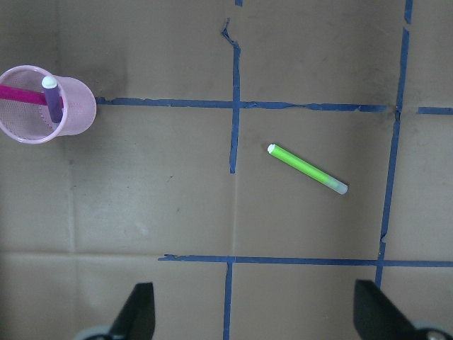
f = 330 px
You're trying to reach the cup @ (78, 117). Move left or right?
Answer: Pretty sure it's left.
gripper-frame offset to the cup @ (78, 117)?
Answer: Move 0.204 m to the left, 0.101 m up and 0.270 m forward.
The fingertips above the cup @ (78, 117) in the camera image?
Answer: No.
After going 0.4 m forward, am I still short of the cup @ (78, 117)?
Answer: No
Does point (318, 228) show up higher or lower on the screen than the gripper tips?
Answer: In the image, point (318, 228) appears higher than the gripper tips.
